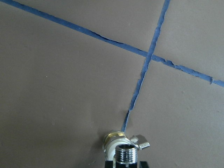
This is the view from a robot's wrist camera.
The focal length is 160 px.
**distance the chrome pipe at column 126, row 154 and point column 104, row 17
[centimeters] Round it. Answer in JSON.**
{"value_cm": 24}

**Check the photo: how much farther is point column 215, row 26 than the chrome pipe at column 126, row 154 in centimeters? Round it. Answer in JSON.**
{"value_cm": 16}

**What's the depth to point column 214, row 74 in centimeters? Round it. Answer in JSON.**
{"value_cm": 30}

